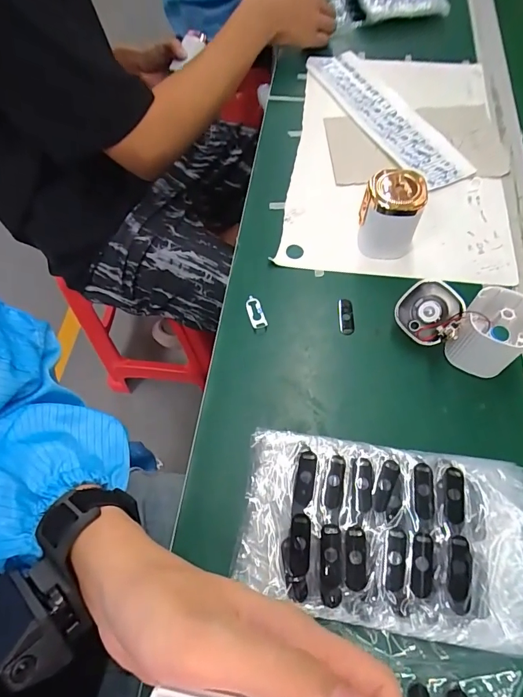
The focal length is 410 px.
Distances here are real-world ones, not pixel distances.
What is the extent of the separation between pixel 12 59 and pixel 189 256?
12.02 inches

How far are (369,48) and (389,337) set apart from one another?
0.505 metres

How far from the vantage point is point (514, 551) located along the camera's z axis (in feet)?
0.952

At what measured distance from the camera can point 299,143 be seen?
21.40 inches

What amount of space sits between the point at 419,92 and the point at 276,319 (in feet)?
1.320

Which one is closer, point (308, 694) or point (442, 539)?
point (308, 694)

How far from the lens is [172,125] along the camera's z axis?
55.5 cm

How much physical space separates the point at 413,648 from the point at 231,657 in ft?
0.654

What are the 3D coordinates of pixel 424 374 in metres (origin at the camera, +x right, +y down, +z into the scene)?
(0.153, 0.025, 0.384)

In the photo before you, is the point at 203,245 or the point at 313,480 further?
the point at 203,245

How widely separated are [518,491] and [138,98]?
0.551 metres

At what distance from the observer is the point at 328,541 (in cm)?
29.1

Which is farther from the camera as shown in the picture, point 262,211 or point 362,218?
point 262,211

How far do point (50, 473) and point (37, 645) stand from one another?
0.297 feet

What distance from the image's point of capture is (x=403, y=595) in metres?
0.275

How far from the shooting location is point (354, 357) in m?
0.399

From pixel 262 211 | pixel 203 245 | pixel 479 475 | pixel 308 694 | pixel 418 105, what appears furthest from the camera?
pixel 203 245

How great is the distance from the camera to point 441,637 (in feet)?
0.897

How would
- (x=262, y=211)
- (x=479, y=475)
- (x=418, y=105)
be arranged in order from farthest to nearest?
(x=418, y=105), (x=262, y=211), (x=479, y=475)

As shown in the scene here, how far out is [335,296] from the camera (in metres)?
0.433

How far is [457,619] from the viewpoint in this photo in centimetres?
27.2

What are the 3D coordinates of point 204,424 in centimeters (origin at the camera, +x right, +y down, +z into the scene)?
(-5.2, 6.9, 37.4)

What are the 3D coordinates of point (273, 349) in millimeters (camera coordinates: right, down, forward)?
(12, 2, 410)
